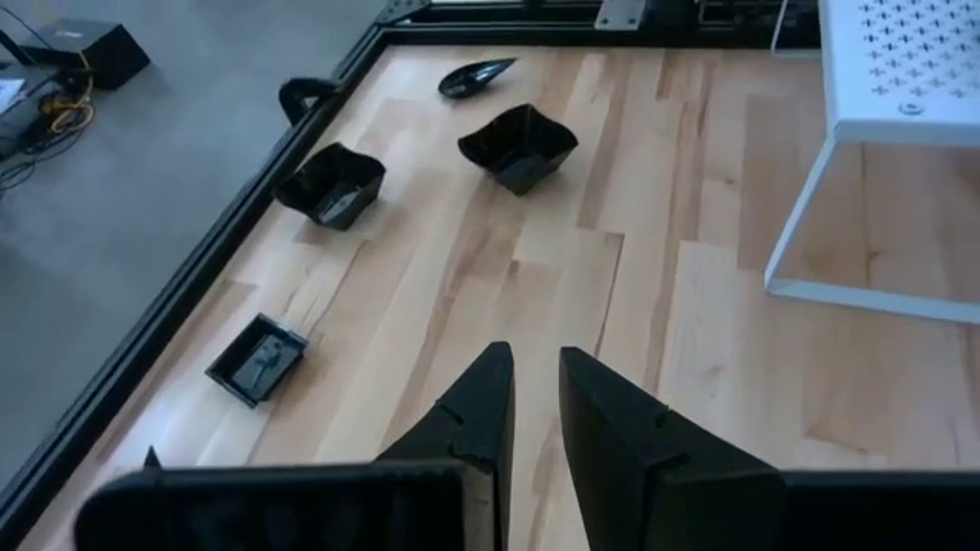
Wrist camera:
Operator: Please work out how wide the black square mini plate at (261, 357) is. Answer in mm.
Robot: 60
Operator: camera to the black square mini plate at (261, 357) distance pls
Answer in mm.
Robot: 401
